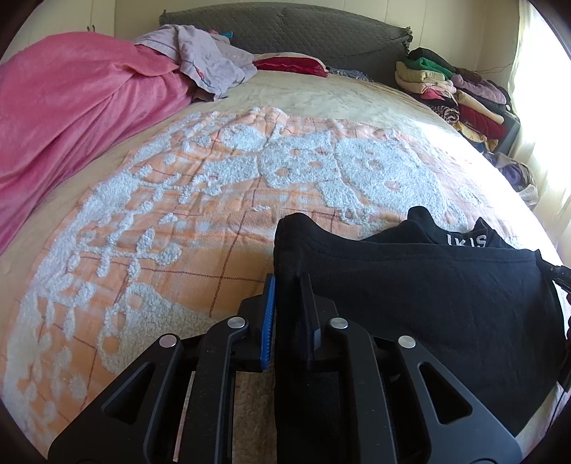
Find a bed and give the pixel. Return JSON. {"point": [213, 200]}
